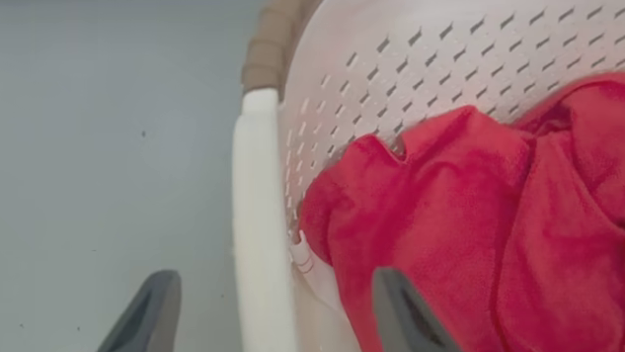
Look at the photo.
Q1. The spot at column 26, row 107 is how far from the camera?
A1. 26.3 centimetres

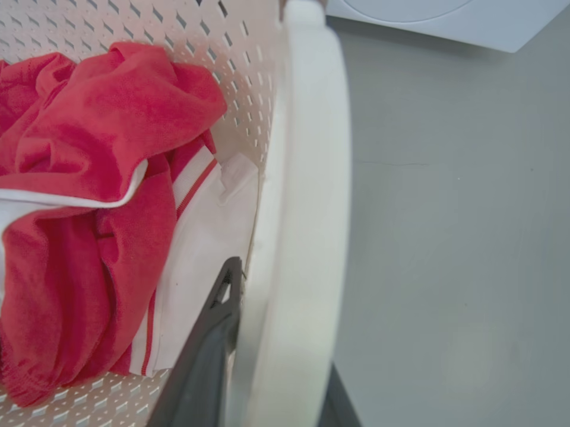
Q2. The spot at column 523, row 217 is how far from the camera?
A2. 21.5 centimetres

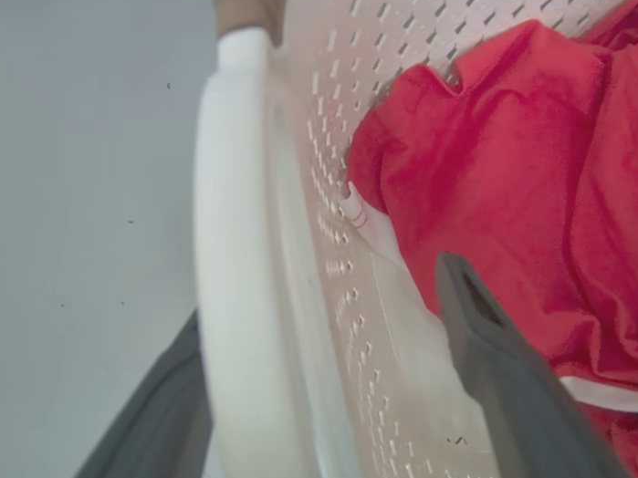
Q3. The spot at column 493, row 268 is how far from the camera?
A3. 17.6 centimetres

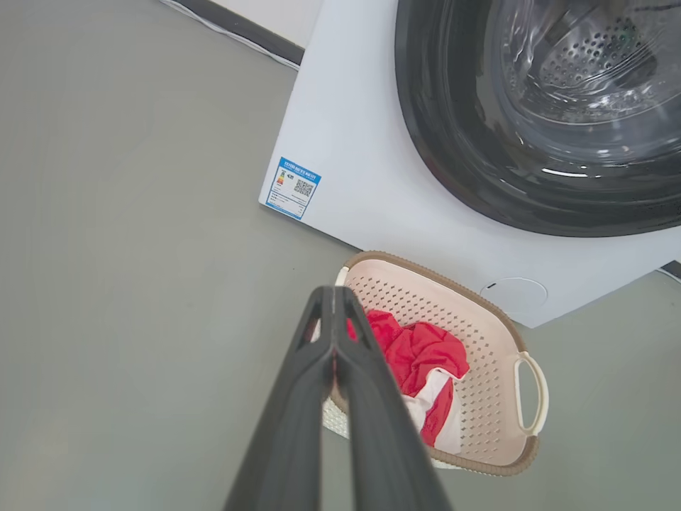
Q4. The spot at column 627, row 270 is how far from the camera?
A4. 53.9 centimetres

